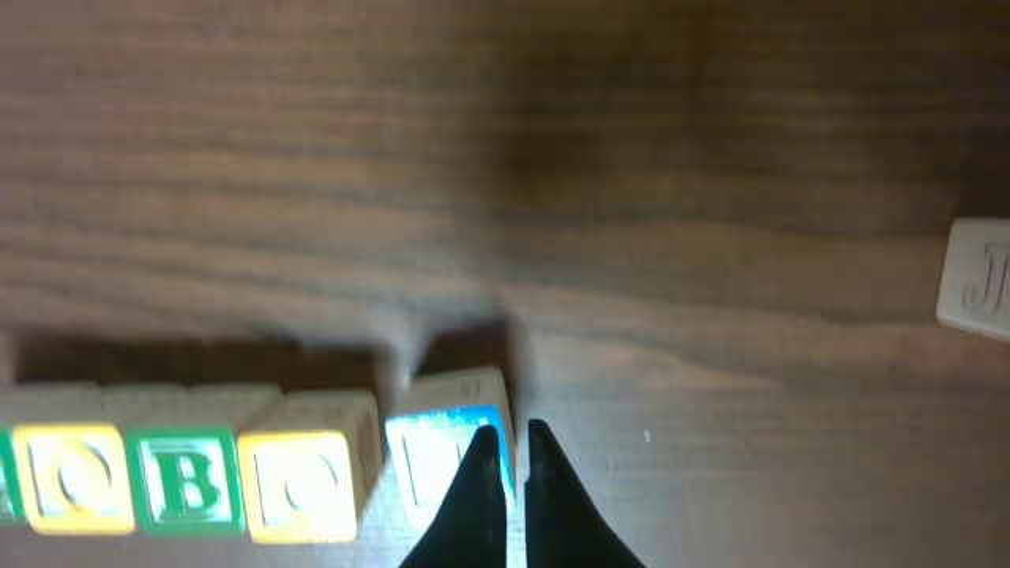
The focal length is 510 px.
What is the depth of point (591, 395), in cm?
16.0
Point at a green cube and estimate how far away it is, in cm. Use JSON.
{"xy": [180, 458], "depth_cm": 13.4}
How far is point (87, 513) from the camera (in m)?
0.138
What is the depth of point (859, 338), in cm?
15.5
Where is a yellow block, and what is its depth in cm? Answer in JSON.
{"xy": [71, 459], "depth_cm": 13.5}
